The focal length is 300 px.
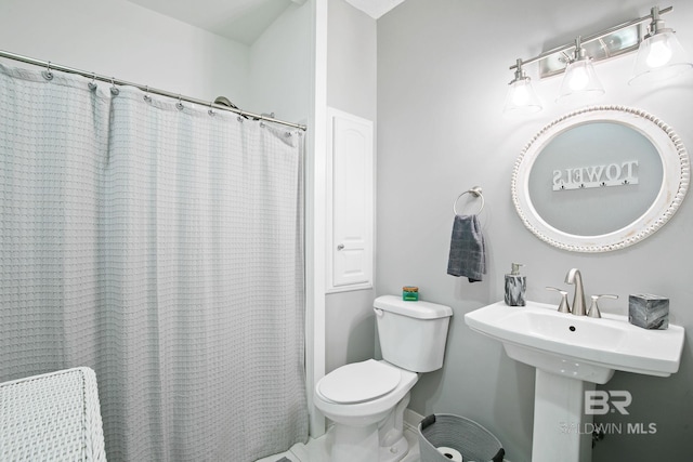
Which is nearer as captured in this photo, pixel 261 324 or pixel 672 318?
pixel 672 318

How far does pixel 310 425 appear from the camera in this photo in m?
1.72

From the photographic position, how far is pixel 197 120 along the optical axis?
1409 millimetres

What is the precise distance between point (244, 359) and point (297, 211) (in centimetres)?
81

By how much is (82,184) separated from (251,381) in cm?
114

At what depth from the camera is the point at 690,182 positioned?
1.02 metres

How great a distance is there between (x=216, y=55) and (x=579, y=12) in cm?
216

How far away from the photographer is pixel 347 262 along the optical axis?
6.13ft

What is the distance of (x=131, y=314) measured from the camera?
1213 mm

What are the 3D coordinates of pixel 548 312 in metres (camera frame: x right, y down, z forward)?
(0.80, 0.32, 1.21)

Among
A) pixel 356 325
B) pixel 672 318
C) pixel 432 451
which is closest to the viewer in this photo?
pixel 672 318

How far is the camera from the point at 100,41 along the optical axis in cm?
179

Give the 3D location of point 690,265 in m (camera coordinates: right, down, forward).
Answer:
(1.14, 0.12, 1.01)

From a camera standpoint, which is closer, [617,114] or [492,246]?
[617,114]

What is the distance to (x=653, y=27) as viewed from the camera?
39.1 inches

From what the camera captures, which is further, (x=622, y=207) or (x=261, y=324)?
(x=261, y=324)

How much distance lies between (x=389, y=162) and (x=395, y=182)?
14cm

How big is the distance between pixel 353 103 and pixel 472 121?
0.74m

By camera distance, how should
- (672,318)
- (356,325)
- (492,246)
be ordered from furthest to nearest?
(356,325) → (492,246) → (672,318)

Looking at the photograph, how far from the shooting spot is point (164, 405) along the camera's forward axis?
1277mm

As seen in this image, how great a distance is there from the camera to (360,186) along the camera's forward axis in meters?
1.94

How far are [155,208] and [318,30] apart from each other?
1.28 meters

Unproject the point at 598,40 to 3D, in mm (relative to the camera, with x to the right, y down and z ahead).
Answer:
(948, -717, 1147)
